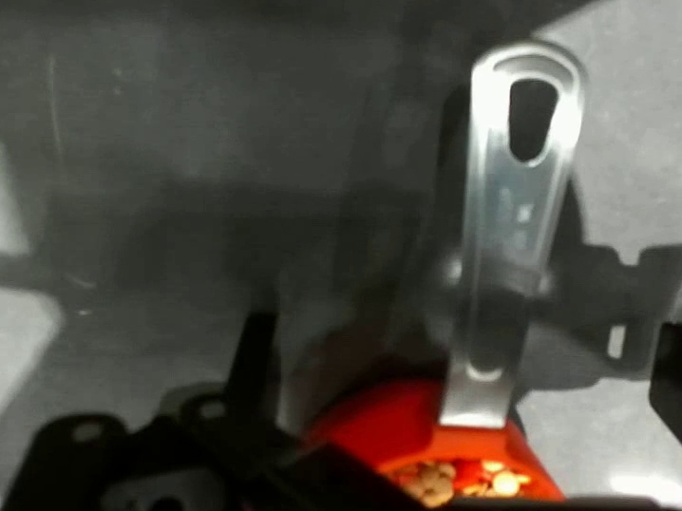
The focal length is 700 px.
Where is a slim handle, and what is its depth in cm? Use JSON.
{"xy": [513, 188], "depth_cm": 13.6}
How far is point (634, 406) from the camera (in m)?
0.178
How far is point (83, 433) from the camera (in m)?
0.105
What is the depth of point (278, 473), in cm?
9.2
